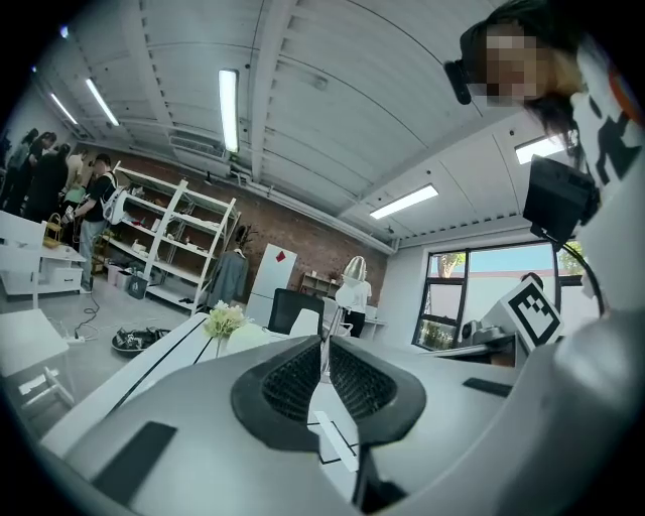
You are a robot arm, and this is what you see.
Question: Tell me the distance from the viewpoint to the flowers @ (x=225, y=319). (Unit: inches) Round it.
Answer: 18 in

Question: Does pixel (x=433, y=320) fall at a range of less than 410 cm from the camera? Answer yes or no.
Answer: yes

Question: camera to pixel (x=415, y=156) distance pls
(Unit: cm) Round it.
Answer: 147 cm

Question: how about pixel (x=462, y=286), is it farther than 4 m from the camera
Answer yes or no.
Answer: no

